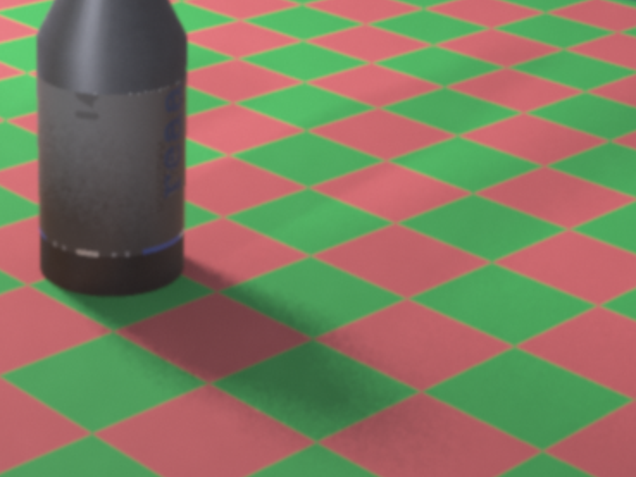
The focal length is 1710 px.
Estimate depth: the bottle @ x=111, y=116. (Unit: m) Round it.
0.55

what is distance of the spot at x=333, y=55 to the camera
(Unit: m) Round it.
0.83

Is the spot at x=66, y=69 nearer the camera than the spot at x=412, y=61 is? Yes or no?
Yes

